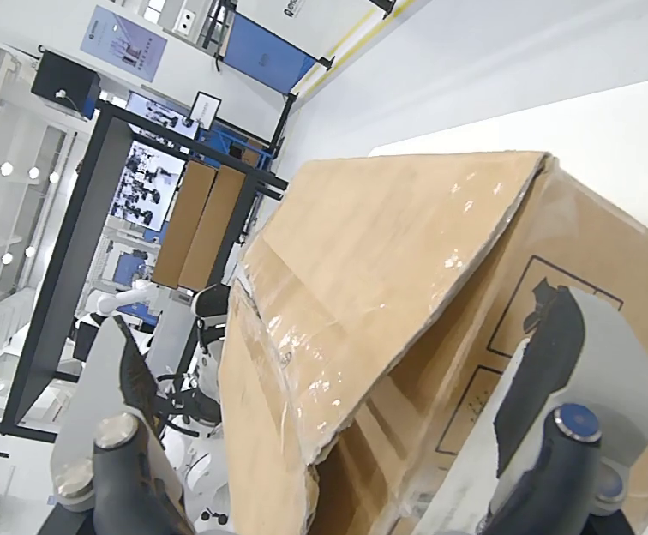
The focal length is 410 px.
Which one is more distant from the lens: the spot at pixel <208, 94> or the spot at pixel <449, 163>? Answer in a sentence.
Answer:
The spot at pixel <208, 94> is the more distant one.
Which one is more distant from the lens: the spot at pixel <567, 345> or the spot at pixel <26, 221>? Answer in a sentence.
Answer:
The spot at pixel <26, 221> is the more distant one.
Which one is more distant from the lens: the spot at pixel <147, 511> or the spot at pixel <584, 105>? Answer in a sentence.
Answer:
The spot at pixel <584, 105> is the more distant one.
